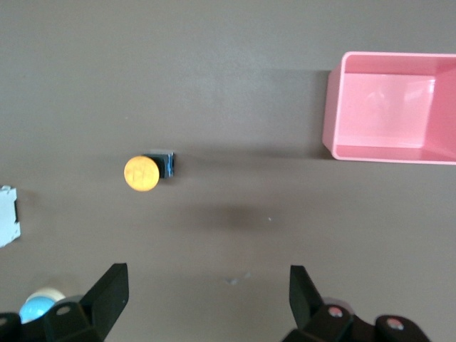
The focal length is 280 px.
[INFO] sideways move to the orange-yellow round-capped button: 8 centimeters left
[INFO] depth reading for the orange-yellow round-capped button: 30 centimeters
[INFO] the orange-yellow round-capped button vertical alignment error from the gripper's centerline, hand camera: 4 centimeters up
